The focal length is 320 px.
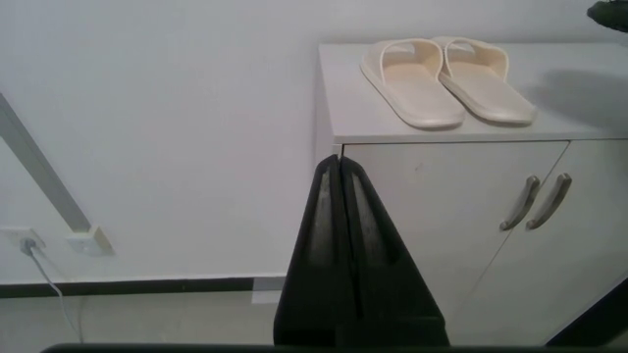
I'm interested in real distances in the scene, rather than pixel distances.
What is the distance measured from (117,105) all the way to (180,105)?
98mm

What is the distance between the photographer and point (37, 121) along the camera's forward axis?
51.2cm

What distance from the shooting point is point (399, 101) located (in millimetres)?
306

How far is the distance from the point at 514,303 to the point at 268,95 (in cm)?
52.8

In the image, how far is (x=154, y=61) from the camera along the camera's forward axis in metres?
0.468

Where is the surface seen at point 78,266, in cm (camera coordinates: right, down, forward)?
(-56.3, 20.4, 75.5)

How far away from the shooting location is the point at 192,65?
0.476 metres

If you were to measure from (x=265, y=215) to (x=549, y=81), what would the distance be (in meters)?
0.528

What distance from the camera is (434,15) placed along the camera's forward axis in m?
0.466

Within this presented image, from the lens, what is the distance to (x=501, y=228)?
37.9 centimetres

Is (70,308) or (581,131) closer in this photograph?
(581,131)

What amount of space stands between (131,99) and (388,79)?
402mm

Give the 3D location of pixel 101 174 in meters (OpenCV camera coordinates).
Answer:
(-0.393, -0.013, 0.587)

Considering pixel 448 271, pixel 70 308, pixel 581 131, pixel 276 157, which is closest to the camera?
pixel 581 131

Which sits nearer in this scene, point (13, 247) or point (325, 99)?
point (325, 99)

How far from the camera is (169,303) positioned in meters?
0.823

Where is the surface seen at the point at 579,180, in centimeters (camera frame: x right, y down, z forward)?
(29.0, 0.0, 34.2)

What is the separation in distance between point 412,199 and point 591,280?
386 mm

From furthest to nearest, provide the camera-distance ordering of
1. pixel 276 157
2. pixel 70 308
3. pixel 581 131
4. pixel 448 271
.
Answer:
pixel 70 308 > pixel 276 157 > pixel 448 271 > pixel 581 131

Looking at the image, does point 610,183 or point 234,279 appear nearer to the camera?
point 610,183

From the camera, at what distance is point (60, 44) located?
1.455 ft

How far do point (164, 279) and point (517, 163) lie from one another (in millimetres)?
801

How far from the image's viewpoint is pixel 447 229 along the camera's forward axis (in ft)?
1.232
